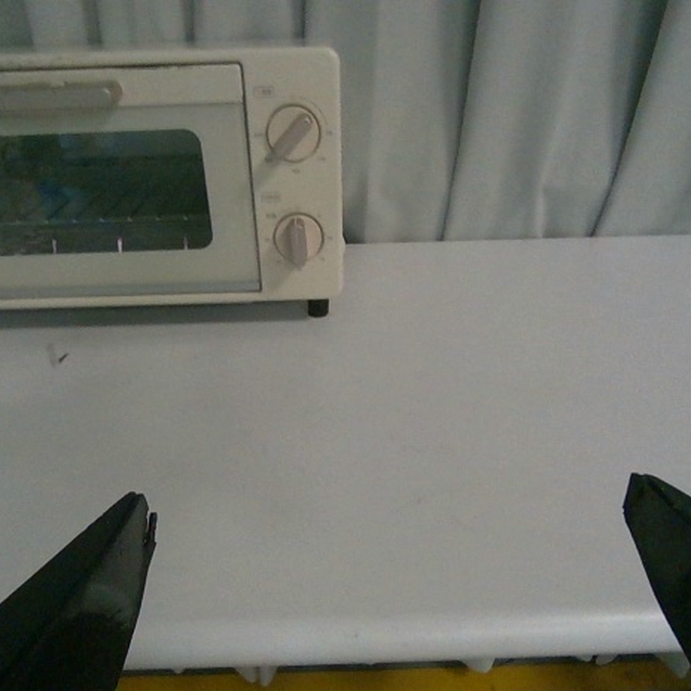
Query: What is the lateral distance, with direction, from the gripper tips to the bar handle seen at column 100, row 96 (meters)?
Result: Around 0.168 m to the left.
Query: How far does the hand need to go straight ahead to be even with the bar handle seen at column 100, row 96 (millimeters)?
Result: Around 401 mm to go.
